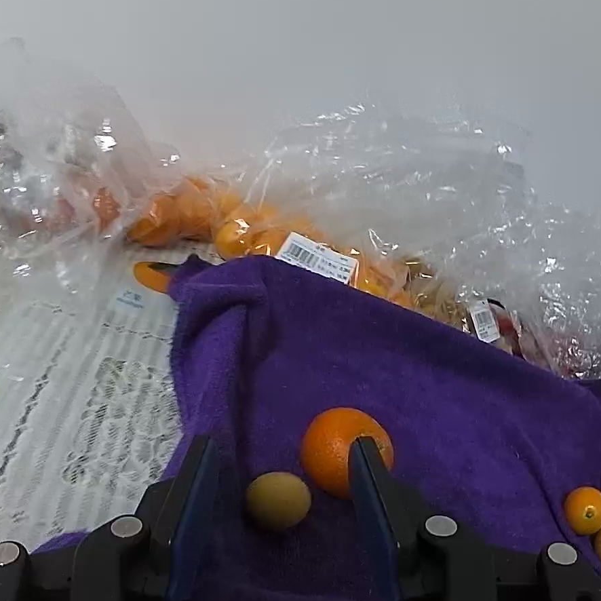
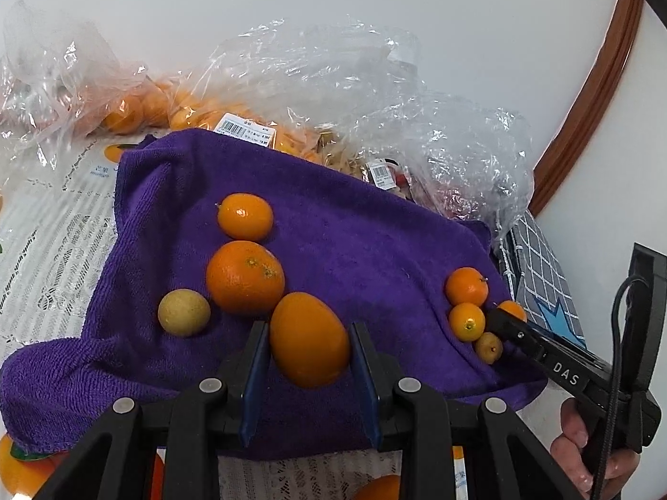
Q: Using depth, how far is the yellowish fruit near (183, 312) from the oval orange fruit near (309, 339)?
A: 2.3 inches
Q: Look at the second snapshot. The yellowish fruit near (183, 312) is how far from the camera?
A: 4.8 inches
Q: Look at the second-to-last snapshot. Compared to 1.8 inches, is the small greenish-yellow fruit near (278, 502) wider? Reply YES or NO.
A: NO
